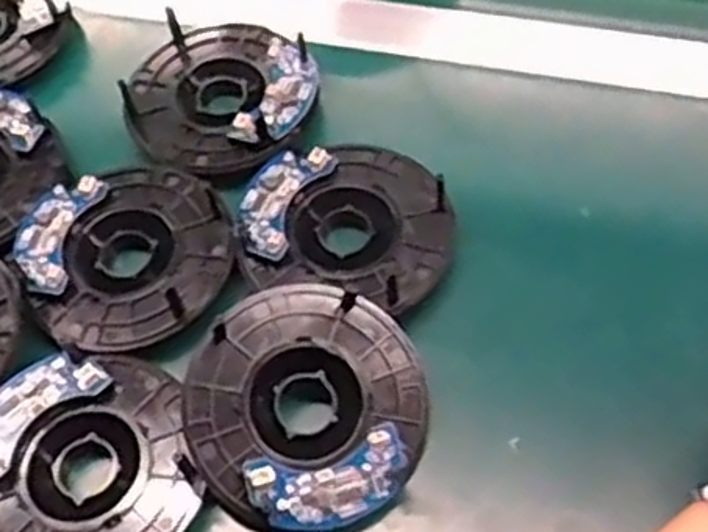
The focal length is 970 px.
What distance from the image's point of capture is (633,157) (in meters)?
0.482

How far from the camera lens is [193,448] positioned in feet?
1.336

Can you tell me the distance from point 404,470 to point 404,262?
10.1cm

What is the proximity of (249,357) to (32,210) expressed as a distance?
0.143 meters

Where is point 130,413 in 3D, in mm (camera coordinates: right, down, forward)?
(-98, 65, 425)

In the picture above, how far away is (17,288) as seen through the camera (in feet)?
1.492

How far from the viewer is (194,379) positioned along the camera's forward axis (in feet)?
1.363

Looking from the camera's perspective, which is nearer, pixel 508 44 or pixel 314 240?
pixel 314 240

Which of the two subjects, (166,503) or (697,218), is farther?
(697,218)

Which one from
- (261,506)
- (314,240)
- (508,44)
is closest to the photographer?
(261,506)

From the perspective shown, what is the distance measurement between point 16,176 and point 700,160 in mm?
345

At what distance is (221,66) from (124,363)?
0.611 feet

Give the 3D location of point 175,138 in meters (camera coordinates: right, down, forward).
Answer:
(-0.093, -0.067, 0.508)

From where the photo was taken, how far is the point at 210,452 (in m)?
0.407

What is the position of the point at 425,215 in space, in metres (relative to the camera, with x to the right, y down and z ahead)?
(0.034, -0.024, 0.464)

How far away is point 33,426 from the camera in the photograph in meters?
0.416

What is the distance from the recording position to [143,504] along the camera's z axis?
1.321ft

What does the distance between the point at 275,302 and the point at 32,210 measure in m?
0.140

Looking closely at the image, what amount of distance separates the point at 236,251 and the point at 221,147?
64mm

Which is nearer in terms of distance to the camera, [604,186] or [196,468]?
[196,468]

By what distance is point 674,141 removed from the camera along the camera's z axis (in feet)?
1.592

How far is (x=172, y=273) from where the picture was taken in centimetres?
46.5

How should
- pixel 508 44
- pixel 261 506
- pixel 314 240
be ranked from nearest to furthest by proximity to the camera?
pixel 261 506
pixel 314 240
pixel 508 44
